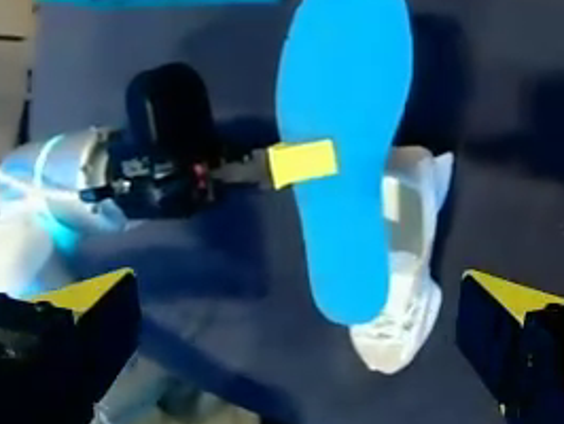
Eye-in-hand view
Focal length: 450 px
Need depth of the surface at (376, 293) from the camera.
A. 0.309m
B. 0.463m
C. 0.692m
A.

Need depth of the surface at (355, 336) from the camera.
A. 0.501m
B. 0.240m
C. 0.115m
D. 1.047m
A.

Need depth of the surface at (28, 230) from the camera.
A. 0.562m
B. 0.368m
B.

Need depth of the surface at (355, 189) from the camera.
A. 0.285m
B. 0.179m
A.

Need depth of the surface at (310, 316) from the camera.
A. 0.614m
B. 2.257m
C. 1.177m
A.

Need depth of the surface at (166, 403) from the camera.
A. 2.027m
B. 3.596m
A.

